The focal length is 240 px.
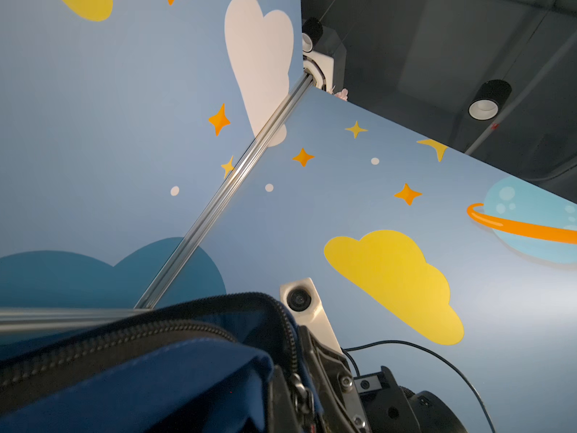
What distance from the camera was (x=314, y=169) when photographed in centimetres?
74.7

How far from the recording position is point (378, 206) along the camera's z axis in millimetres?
690

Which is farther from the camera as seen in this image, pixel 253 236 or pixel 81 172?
pixel 253 236

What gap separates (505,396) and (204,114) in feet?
2.809

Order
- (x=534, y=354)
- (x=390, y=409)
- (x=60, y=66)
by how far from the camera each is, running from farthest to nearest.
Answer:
(x=534, y=354) > (x=60, y=66) > (x=390, y=409)

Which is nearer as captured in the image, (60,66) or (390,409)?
(390,409)

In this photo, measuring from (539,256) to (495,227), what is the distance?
9.8 cm

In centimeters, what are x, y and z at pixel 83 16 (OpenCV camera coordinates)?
(-25.8, -23.3, 29.9)

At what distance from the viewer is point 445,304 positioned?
1.975 ft

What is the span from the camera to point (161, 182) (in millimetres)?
531

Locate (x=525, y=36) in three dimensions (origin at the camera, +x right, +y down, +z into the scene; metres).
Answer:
(1.666, -1.190, 2.082)

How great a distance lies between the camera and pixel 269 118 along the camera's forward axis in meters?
0.783

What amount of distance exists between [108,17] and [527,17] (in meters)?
2.689

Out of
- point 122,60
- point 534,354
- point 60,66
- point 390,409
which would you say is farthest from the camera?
point 534,354

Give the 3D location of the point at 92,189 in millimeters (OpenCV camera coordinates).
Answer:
(-347, -44, 399)

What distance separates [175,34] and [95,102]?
16.9cm

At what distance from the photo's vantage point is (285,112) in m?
0.803

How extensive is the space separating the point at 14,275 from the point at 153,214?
0.845 ft

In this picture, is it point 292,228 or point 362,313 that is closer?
point 362,313

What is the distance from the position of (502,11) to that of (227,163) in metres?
2.443

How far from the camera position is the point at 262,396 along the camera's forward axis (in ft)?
0.235

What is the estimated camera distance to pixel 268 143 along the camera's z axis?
2.604ft

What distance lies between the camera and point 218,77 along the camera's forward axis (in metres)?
0.533
